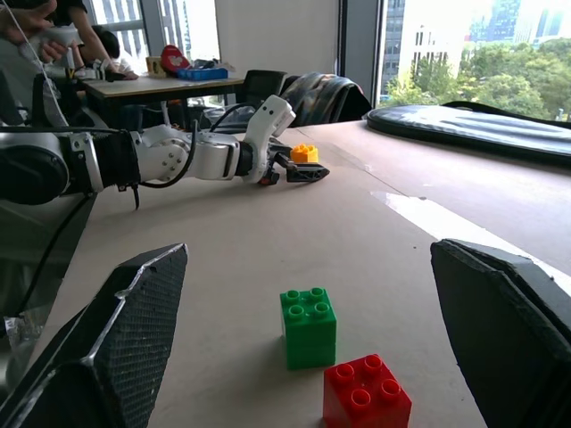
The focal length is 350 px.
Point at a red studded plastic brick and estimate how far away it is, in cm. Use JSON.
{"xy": [363, 396], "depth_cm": 15.9}
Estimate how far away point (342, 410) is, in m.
0.160
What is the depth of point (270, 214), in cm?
40.9
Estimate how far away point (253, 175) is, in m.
0.468
